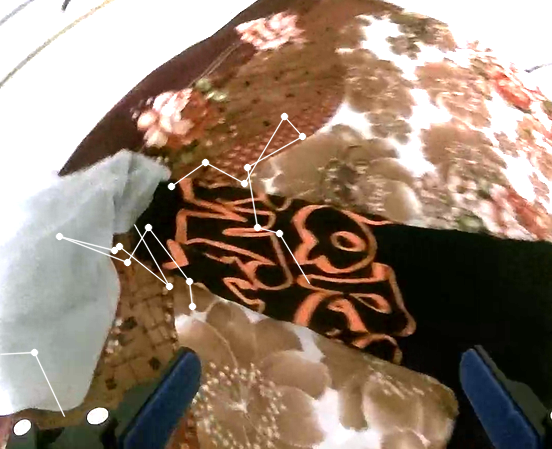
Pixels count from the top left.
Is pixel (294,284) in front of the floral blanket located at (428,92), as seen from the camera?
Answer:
yes
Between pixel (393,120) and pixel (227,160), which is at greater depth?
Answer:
It's pixel (393,120).
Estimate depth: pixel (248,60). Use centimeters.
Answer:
Looks like 52.3cm.
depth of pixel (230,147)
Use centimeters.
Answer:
Roughly 45.0cm from the viewpoint.
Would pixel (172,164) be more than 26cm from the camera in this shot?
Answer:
yes
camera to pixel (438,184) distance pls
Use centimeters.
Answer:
Around 46.9cm.
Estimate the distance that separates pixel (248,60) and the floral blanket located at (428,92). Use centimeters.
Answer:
About 36.5cm.
